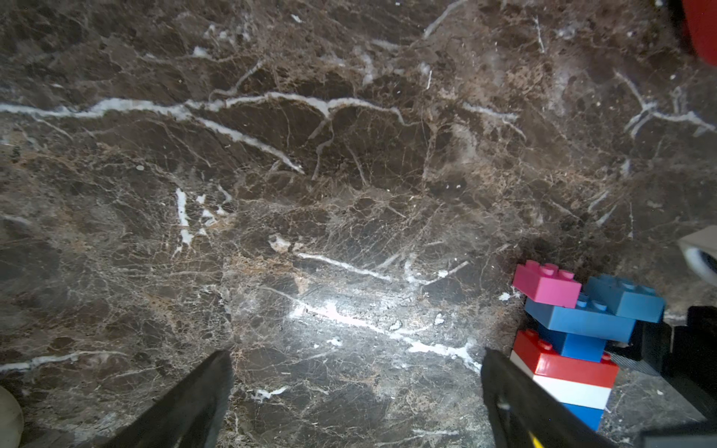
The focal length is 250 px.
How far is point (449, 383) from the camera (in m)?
0.23
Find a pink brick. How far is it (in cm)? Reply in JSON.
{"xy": [546, 283], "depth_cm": 18.8}
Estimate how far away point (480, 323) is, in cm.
22.8
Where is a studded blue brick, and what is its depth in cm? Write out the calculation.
Pixel: (633, 301)
Endpoints: (620, 316), (629, 280)
Size in pixels = √((629 − 620)² + (316 − 280)²) = 37 px
Actual size ≈ 2.7 cm
Distance from the camera = focal length × actual size ÷ size in pixels = 250 × 2.7 ÷ 37 = 18.2 cm
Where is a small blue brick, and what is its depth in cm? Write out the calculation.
Pixel: (588, 319)
Endpoints: (576, 333), (583, 294)
Size in pixels = √((583 − 576)² + (333 − 294)²) = 40 px
Actual size ≈ 3.1 cm
Distance from the camera = focal length × actual size ÷ size in pixels = 250 × 3.1 ÷ 40 = 19.4 cm
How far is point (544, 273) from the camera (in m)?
0.20
